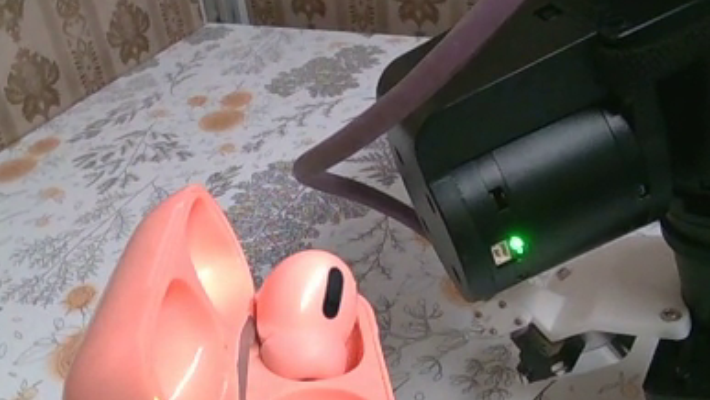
What does the earbud measure across? Report lengths in cm. Answer in a sentence. Answer: The real-world width of the earbud is close to 1.5 cm.
Need the farther of the lid and the earbud from the camera. Answer in a sentence. Answer: Of the lid and the earbud, the more remote from the camera is the earbud.
